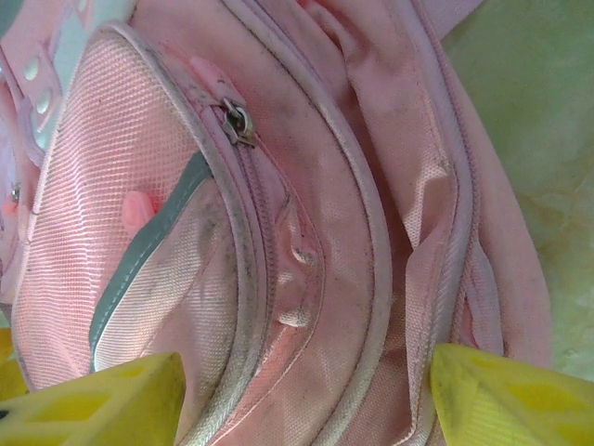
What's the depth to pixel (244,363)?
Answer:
3.9 inches
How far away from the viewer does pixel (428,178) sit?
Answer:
4.0 inches
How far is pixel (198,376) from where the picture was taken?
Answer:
4.0 inches
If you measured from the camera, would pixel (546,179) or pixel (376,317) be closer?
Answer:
pixel (376,317)
